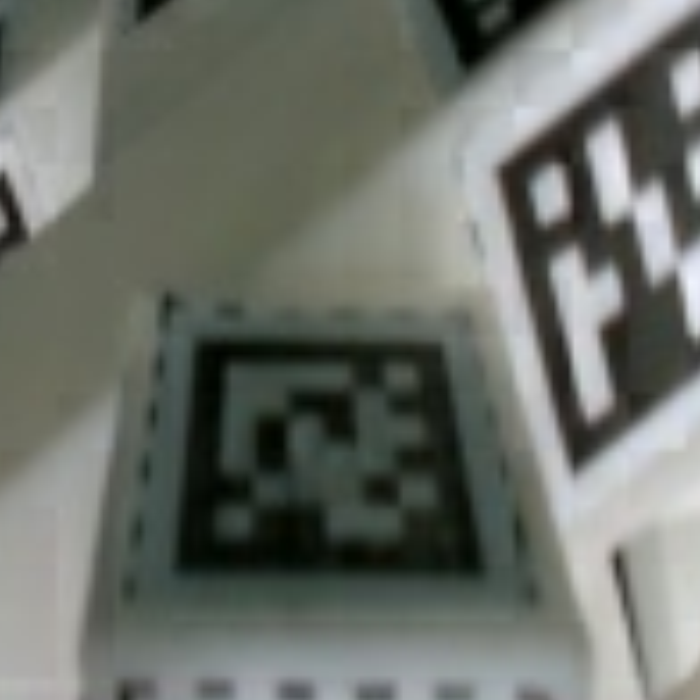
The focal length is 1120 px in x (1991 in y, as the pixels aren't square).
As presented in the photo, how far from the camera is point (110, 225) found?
11.0 centimetres

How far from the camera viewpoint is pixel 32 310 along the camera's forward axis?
0.358 ft

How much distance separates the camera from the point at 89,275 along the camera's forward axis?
10.8 centimetres

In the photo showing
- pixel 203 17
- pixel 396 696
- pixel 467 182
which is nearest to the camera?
pixel 396 696

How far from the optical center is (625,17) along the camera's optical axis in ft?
0.306

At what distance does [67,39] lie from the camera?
15.9 cm

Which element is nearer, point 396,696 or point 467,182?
point 396,696

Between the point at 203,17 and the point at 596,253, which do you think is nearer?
the point at 596,253

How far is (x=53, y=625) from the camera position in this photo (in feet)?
0.310

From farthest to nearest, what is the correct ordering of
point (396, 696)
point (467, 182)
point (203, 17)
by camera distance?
point (203, 17) > point (467, 182) > point (396, 696)

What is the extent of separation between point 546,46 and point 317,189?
0.066 ft

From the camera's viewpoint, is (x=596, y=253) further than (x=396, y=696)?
Yes

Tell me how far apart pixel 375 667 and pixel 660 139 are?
44 millimetres

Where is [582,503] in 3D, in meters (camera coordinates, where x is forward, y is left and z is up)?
(0.104, -0.021, -0.008)

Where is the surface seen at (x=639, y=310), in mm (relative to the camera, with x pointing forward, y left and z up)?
(100, -25, 2)

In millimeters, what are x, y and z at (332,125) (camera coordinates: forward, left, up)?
(101, 2, 11)

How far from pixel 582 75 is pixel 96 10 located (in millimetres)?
87

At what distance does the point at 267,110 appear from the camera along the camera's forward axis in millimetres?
108

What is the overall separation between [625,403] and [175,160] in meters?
0.044

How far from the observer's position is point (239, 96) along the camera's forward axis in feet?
0.368

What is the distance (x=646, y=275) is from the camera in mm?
99

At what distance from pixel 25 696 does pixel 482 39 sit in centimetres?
5.0
